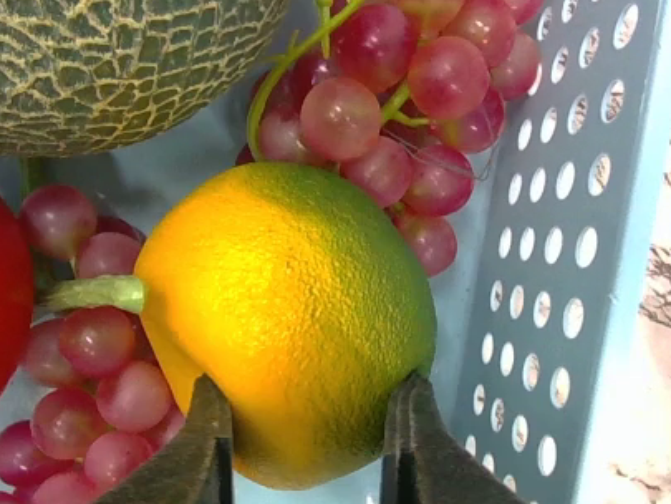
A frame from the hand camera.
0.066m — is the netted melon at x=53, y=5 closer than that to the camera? No.
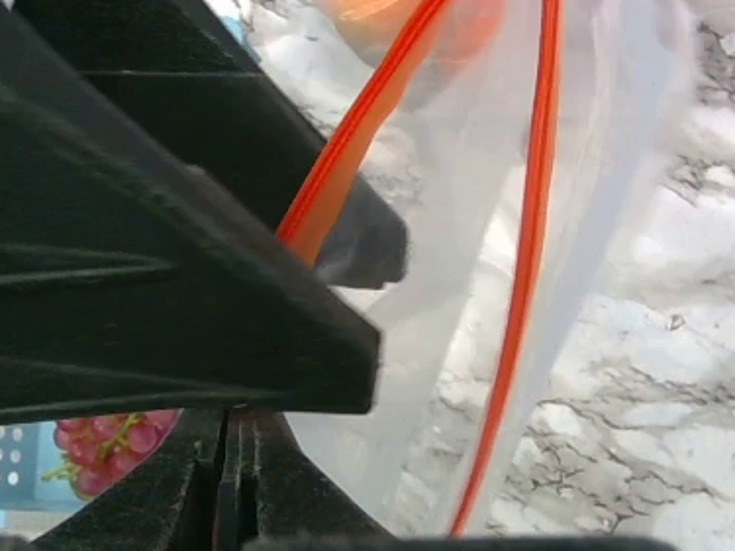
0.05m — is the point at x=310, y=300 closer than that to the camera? No.
